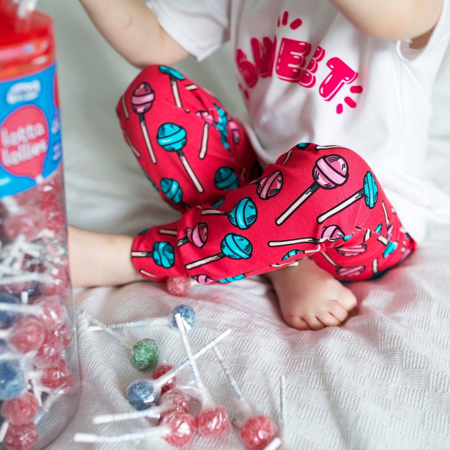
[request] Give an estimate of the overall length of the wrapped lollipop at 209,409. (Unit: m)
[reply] About 0.091 meters.
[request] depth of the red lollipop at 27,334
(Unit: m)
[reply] Estimated at 0.474 meters.
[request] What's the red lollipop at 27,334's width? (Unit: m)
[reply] Close to 0.024 meters.
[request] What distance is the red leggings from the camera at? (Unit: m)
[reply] Estimated at 0.586 meters.
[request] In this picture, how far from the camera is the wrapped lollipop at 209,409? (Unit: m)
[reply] The depth is 0.498 meters.
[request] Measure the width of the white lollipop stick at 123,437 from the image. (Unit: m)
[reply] 0.004 meters or so.
